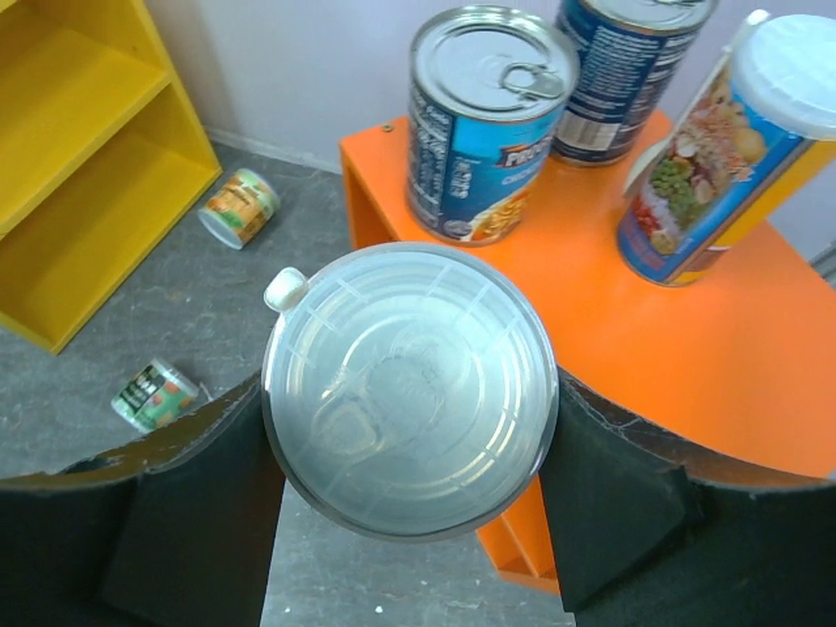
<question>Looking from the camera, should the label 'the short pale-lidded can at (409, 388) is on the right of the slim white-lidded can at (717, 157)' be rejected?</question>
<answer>yes</answer>
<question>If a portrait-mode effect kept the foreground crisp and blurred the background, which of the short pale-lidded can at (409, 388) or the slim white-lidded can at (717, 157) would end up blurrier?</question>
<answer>the slim white-lidded can</answer>
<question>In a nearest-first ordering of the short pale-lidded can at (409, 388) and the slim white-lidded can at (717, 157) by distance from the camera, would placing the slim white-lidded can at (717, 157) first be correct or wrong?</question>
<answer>wrong</answer>
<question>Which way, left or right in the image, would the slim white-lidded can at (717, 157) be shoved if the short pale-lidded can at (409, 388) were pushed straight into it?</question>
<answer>right</answer>
